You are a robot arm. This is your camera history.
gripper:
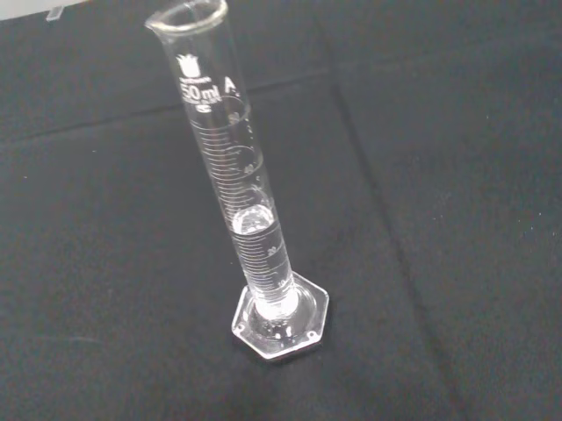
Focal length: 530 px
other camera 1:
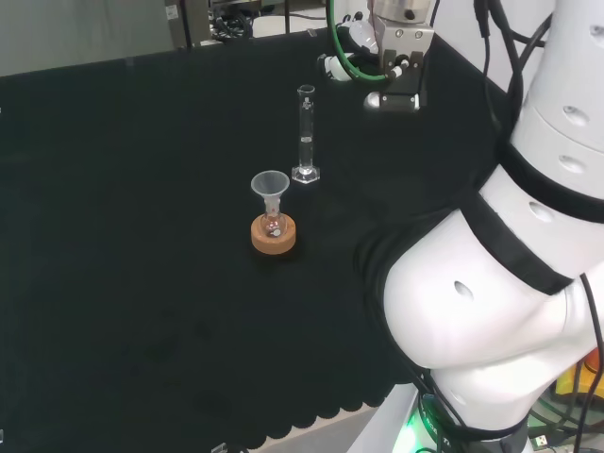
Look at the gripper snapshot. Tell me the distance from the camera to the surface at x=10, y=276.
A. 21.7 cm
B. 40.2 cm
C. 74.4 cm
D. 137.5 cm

B. 40.2 cm

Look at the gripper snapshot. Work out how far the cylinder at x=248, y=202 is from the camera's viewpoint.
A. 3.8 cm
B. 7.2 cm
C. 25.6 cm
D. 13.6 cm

C. 25.6 cm

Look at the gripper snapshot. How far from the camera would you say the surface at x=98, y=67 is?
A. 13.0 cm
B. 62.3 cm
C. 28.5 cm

B. 62.3 cm

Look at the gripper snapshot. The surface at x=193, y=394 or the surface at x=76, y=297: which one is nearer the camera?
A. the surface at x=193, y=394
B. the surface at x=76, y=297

A. the surface at x=193, y=394

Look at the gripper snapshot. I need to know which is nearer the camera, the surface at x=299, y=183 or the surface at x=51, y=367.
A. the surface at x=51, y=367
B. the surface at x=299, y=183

A. the surface at x=51, y=367

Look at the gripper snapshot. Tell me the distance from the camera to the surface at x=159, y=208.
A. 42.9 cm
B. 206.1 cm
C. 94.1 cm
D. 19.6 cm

A. 42.9 cm

